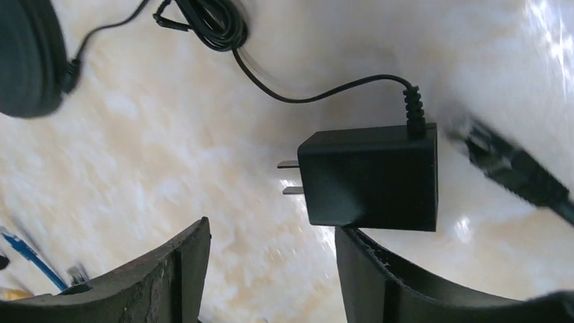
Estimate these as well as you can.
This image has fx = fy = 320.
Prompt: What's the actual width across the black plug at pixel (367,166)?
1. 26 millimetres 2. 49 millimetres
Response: 2

